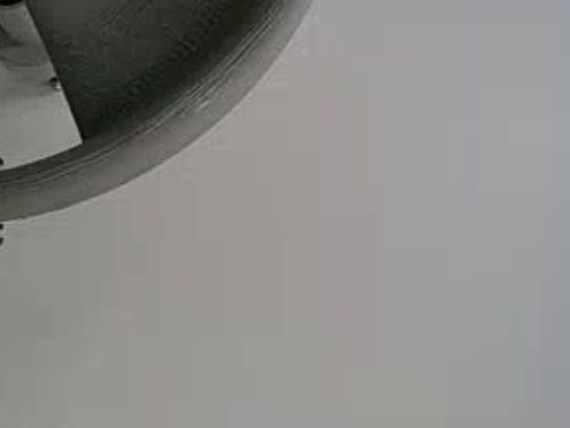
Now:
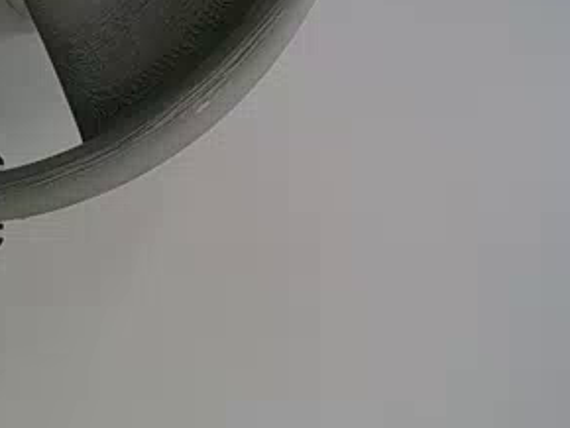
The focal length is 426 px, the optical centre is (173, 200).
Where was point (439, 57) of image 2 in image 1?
[348, 111]
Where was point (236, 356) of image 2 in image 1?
[202, 340]
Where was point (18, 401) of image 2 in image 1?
[33, 380]
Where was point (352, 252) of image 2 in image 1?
[288, 258]
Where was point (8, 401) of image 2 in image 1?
[25, 380]
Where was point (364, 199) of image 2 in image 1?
[296, 218]
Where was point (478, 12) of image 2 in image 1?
[376, 78]
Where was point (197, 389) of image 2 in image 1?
[172, 367]
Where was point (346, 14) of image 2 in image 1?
[279, 80]
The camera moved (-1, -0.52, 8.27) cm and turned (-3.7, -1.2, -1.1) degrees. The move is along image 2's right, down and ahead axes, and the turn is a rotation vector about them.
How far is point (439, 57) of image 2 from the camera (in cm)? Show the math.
In image 1: (348, 111)
Lens distortion: small
With the camera's turn undone = (348, 111) rotated by (3.7, 1.2, 1.1) degrees = (363, 84)
Disparity in x = 363 - 439 = -76 px
Pixels from centre = 363 - 173 = 190 px
Depth = (focal length · move right - pixels from centre · move ahead) / disparity = (426 · (-1) - 190 · 8.27) / (-76) = (-426 - 1571.3) / (-76) = -1997.3 / (-76) = 26.3 cm
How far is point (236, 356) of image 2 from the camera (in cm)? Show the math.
In image 1: (202, 340)
Lens distortion: small
With the camera's turn undone = (202, 340) rotated by (3.7, 1.2, 1.1) degrees = (208, 311)
Disparity in y = 311 - 356 = -45 px
Pixels from centre = 311 - 200 = 111 px
Depth = (focal length · move down - pixels from centre · move ahead) / disparity = (426 · (-0.52) - 111 · 8.27) / (-45) = (-221.52 - 917.97) / (-45) = -1139.49 / (-45) = 25.3 cm
